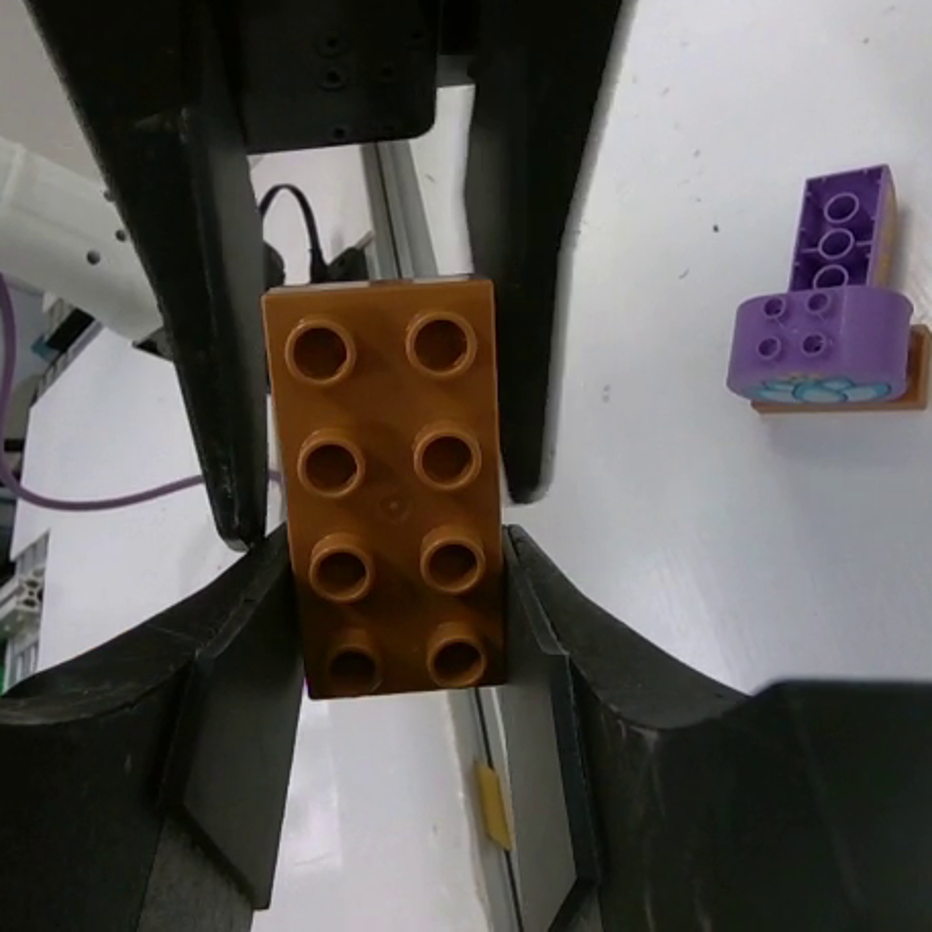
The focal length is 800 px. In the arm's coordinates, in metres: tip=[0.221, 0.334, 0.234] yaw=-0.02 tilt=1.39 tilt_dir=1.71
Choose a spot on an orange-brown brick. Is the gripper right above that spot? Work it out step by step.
Orange-brown brick: pixel (382, 492)
Going straight down, the gripper lands at: (404, 539)
Error right in the image ~ 0.022 m (as if seen from straight overhead; perspective puts the point's pixel left of the landing spot)
Error up in the image ~ -0.005 m (as if seen from straight overhead; perspective puts the point's pixel above the landing spot)
Image right, in the arm's axes = (cos(yaw), sin(yaw)) = (cos(-0.02), sin(-0.02)) = (1.000, -0.020)
Image up, in the arm's axes = (-sin(yaw), cos(yaw)) = (0.020, 1.000)
Move = error right * image right + error up * image up = 0.022 * (1.000, -0.020) + (-0.005) * (0.020, 1.000) = (0.022, -0.005) m
Goal = tip + move = (0.221, 0.334) + (0.022, -0.005) = (0.243, 0.329) m
Length of the move = sqrt(0.022**2 + (-0.005)**2) = 0.023 m
Lined up (within 0.02 m)? 0.023 >= 0.02, so no
